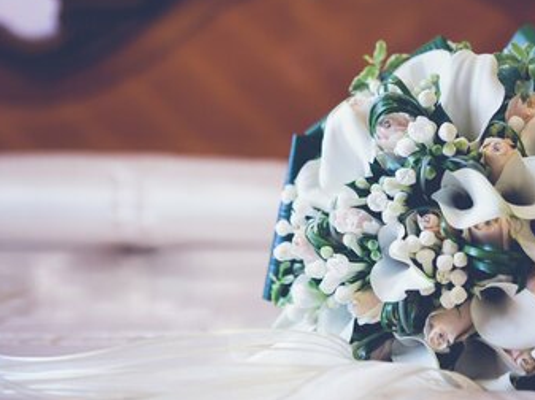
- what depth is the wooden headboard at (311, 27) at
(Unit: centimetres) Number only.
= 147.5
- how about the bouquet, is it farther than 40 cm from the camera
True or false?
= true
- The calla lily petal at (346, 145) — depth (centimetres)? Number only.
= 59.3
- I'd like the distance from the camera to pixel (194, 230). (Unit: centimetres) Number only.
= 112.6
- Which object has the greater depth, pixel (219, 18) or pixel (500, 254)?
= pixel (219, 18)
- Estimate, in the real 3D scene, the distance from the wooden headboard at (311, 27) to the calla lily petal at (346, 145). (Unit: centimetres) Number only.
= 91.2
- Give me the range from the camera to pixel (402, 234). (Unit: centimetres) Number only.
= 54.8
